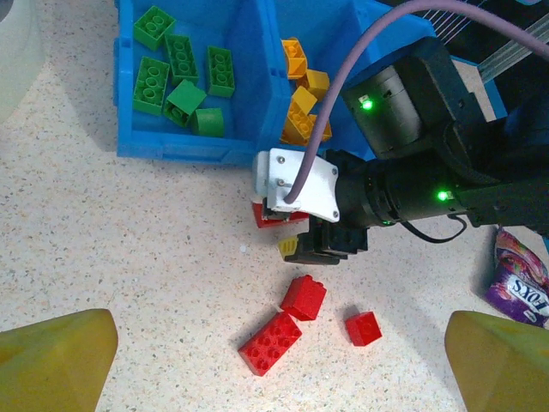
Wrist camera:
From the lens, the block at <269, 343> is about 34 centimetres away.
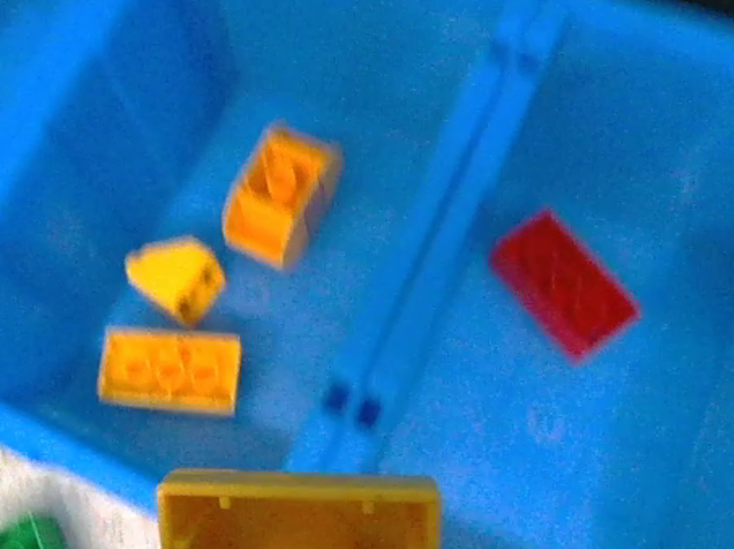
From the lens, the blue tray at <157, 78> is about 27 centimetres away.
